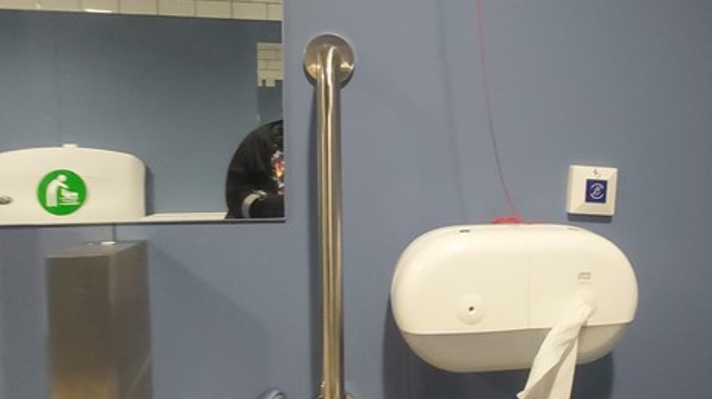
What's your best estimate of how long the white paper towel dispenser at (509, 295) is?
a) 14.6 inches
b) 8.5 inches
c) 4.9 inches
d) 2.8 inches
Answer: a
